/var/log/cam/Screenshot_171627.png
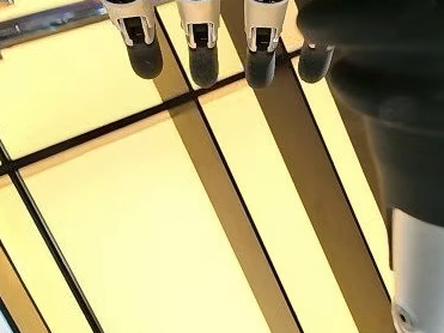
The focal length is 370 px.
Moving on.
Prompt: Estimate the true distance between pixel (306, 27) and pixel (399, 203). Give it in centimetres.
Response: 3.5

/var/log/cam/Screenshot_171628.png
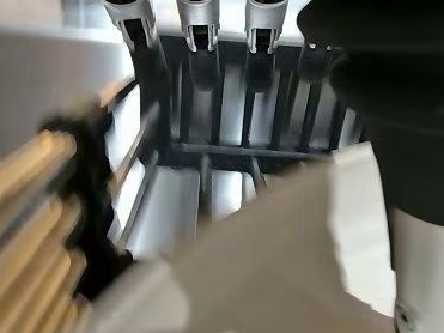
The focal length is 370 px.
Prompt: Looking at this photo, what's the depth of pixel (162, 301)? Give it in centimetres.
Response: 12.2

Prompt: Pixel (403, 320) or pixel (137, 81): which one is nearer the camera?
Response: pixel (403, 320)

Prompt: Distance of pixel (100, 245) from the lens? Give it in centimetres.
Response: 12.5

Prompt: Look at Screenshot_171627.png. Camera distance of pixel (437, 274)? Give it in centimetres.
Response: 7.0

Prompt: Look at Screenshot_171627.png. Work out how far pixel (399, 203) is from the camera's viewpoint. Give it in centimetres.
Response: 6.6

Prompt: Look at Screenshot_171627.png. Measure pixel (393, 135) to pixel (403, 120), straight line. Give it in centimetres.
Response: 0.4

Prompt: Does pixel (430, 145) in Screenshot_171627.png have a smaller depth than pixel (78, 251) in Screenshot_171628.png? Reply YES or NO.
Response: YES

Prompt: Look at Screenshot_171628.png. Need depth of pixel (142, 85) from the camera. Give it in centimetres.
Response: 15.8

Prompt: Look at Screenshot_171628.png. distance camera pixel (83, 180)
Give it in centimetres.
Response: 11.4

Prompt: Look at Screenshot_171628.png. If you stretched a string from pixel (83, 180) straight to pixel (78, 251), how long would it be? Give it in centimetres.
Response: 2.1

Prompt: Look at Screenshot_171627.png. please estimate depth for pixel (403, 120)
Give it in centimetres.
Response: 5.6

